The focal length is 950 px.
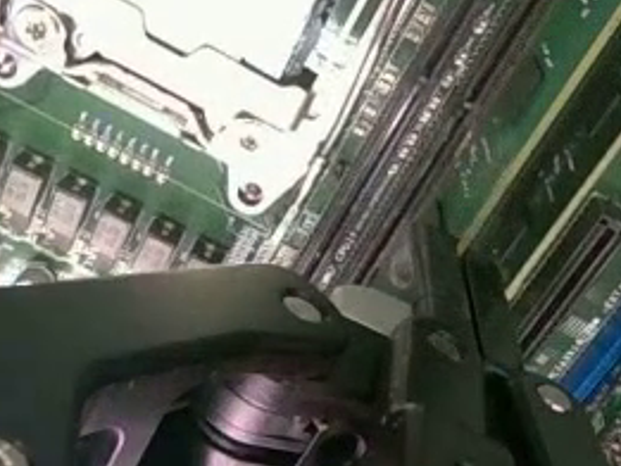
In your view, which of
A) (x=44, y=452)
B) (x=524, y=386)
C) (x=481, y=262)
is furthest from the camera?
(x=481, y=262)

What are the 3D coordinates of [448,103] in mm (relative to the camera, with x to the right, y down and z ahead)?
(28, -26, 191)

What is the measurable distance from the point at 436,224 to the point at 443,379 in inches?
2.39

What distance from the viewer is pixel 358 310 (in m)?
0.14

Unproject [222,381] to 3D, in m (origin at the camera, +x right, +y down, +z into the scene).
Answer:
(-0.010, 0.018, 0.111)

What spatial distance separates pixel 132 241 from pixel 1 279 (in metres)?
0.03

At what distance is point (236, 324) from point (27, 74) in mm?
112

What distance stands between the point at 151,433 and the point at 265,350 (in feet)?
0.05

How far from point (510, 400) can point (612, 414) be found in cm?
7.2

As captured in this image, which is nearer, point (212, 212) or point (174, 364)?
point (174, 364)

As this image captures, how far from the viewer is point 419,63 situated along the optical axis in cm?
18.9

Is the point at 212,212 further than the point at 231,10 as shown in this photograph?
Yes

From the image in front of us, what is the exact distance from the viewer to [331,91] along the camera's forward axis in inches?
7.55

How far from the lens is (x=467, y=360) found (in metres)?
0.13

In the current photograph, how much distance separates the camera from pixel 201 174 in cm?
20.6

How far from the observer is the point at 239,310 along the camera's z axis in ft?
0.37

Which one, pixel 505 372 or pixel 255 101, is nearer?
pixel 505 372

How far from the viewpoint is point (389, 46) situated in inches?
7.40

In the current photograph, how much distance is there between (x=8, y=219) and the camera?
0.21 m

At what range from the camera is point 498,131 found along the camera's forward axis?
181mm

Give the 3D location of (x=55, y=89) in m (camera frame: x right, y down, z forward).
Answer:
(-0.052, -0.029, 0.202)

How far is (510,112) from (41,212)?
104 mm

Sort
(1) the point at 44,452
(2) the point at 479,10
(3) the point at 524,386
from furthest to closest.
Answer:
(2) the point at 479,10 → (3) the point at 524,386 → (1) the point at 44,452
